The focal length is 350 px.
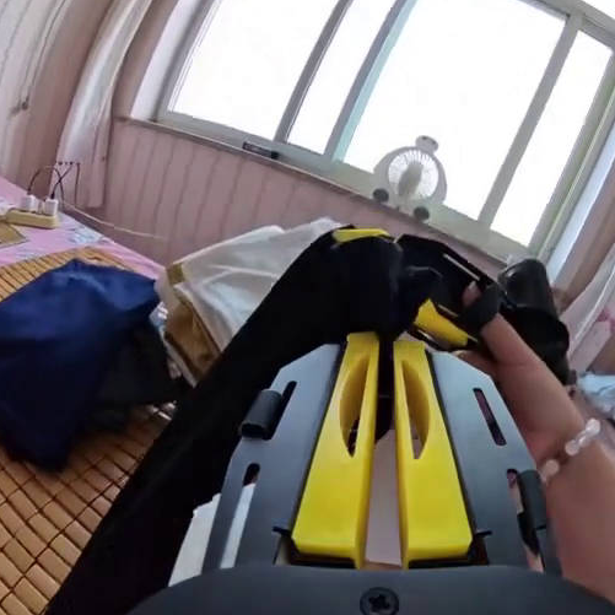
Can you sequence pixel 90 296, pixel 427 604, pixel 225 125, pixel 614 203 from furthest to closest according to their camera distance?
1. pixel 225 125
2. pixel 614 203
3. pixel 90 296
4. pixel 427 604

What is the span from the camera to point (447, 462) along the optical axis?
2.73 inches

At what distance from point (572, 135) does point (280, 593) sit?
6.035ft

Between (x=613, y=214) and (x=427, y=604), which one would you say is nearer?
(x=427, y=604)

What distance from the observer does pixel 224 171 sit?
5.184 feet

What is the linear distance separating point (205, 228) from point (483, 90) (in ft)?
4.707

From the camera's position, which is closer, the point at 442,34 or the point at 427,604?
the point at 427,604

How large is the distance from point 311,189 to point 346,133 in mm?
322

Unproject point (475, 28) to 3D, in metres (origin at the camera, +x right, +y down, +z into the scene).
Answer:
(0.675, -1.317, 1.170)

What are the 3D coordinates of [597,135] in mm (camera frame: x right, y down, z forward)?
(1256, -839, 1092)

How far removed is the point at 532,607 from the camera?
0.033 m

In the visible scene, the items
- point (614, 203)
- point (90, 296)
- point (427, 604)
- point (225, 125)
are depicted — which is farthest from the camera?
point (225, 125)

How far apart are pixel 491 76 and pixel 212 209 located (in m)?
1.424

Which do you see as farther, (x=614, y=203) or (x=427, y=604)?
(x=614, y=203)

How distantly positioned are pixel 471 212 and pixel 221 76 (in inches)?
58.20

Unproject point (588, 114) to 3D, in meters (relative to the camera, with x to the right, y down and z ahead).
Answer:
(1.223, -0.946, 1.097)

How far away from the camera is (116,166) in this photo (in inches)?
68.61

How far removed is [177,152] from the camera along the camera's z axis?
1.633 m

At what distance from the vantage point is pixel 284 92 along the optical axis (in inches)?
61.25

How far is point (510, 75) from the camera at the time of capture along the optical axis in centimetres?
118.0

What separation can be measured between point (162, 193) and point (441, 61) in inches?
57.97

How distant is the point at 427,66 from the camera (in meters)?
1.293

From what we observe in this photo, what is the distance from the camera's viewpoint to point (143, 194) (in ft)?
5.691
